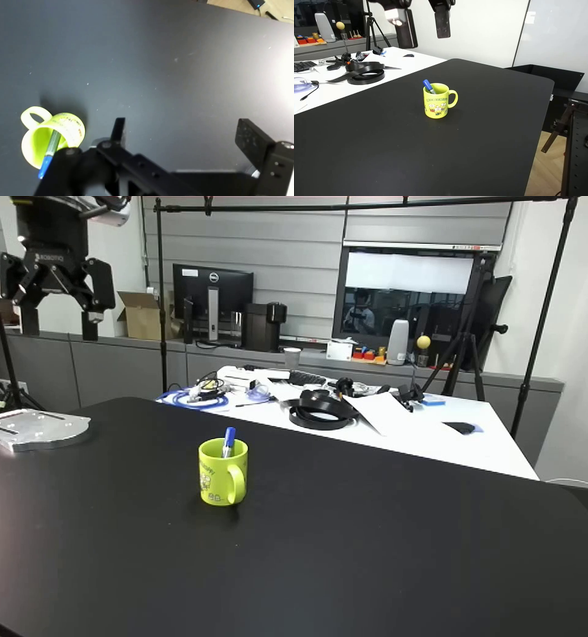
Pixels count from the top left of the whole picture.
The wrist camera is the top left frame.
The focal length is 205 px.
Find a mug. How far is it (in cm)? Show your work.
Pixel: (67, 126)
Endpoints: (23, 153), (69, 113)
Apparent span = sqrt((69 - 23)^2 + (153 - 113)^2) = 61 px
Real span: about 11.4 cm
Depth = focal length * real span / apparent span = 205 * 11.4 / 61 = 38.3 cm
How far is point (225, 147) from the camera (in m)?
0.470
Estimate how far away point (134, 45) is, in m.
0.423
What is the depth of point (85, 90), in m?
0.440
